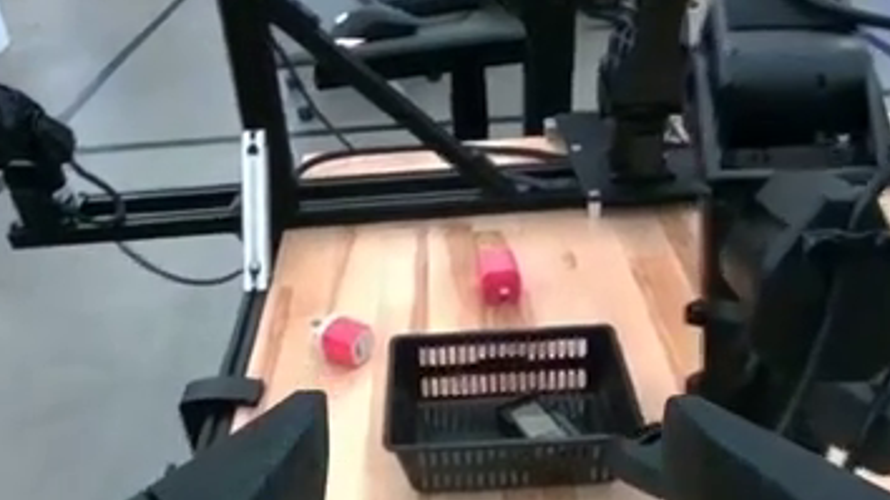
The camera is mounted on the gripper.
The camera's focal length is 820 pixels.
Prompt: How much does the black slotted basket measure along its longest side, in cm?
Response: About 15.7cm.

